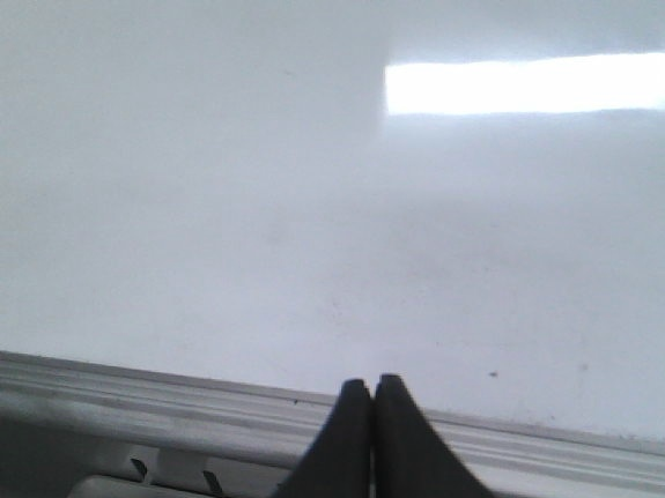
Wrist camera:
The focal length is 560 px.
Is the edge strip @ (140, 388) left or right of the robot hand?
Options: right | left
left
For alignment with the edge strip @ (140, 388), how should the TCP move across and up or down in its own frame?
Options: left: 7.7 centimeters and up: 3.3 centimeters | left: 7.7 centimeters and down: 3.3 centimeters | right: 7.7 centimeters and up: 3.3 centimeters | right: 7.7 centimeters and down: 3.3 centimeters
left: 7.7 centimeters and down: 3.3 centimeters
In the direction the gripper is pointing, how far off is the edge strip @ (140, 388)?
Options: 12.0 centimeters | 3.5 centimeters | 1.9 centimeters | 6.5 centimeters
6.5 centimeters
